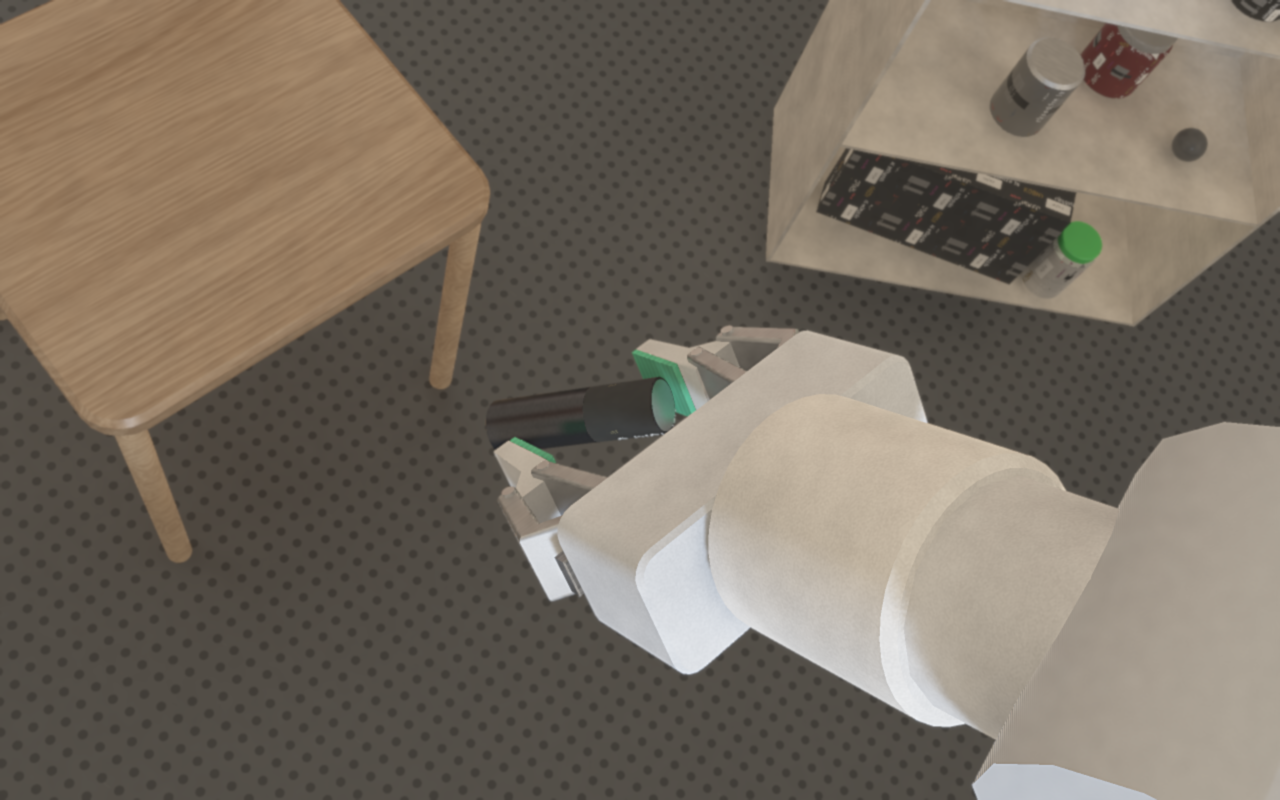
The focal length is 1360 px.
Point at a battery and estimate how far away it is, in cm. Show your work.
Position in the image: (584, 414)
Opposite edges: (486, 427), (674, 403)
Size in the image = sqrt((674 - 486)^2 + (427 - 403)^2) = 190 px
Physical size: about 7.3 cm
Distance = focal length * physical size / size in the image = 1360 * 7.3 / 190 = 52.3 cm
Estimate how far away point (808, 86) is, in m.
1.816
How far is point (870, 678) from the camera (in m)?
0.345
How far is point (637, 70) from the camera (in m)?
1.980
